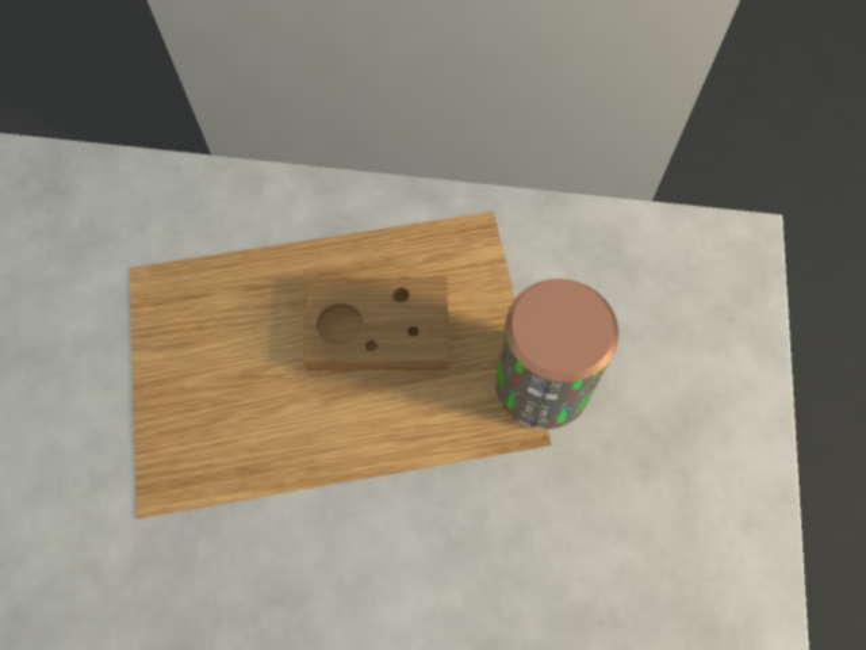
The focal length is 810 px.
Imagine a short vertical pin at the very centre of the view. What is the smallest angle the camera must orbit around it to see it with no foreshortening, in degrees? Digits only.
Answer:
65
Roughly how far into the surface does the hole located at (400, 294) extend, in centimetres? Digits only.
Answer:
1
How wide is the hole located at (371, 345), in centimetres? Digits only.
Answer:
1
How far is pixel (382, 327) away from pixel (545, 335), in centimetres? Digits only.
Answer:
15
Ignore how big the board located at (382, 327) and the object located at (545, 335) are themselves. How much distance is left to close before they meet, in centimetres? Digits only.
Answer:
4
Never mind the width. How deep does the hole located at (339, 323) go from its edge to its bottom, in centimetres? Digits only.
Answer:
1
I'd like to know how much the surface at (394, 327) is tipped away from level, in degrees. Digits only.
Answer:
0
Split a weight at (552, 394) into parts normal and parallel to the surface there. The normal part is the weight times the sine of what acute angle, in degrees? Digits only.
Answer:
0
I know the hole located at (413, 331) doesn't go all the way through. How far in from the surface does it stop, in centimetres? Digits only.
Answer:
1
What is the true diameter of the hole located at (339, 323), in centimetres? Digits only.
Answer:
4
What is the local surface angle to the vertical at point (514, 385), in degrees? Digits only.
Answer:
0
